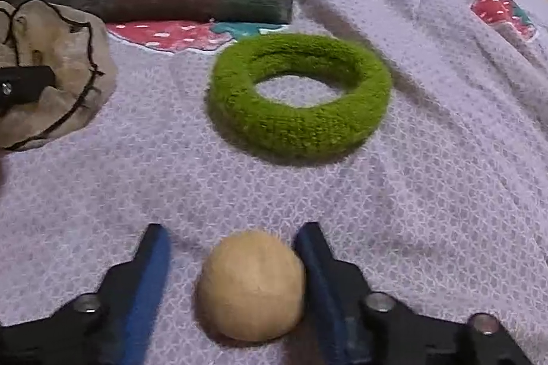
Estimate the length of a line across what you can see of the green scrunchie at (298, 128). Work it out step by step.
Physical size ≈ 7.5 cm
Edges: (208, 89), (388, 105)
Size in pixels = √((388 − 208)² + (105 − 89)²) = 181 px
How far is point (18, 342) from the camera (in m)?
0.062
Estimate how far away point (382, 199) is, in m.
0.126
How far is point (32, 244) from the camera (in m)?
0.120
